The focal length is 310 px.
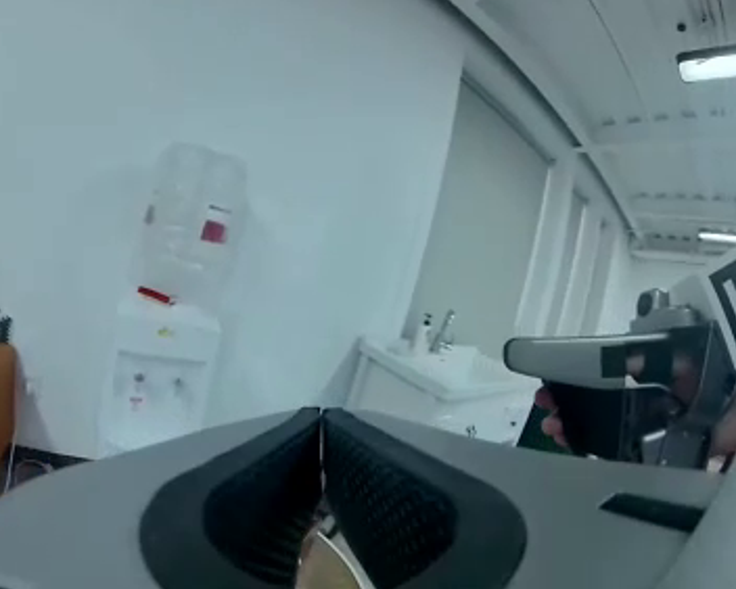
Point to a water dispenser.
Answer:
[174, 299]

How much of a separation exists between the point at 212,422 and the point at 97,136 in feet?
3.84

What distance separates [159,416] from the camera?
779 millimetres

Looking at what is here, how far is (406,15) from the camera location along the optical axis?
1318 mm

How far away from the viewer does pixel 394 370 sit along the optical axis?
1.34 metres

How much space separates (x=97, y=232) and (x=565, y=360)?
119.1cm

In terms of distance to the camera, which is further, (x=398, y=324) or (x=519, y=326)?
(x=519, y=326)

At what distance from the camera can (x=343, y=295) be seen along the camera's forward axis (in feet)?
4.65

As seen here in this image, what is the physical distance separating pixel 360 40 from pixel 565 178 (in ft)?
8.08

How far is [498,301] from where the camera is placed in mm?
2467

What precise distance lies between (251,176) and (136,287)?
582 mm

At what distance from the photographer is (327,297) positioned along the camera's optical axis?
1368 millimetres

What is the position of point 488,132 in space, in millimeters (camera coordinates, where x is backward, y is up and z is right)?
(-2092, 1157, 912)

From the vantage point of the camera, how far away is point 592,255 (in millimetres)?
3555

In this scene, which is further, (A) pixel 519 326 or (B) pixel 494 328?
(A) pixel 519 326

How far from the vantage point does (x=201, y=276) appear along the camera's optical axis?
0.82 meters

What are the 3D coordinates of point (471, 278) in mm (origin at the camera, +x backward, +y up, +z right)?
(-2178, 101, 719)

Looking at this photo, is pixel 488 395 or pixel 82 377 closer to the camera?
pixel 82 377
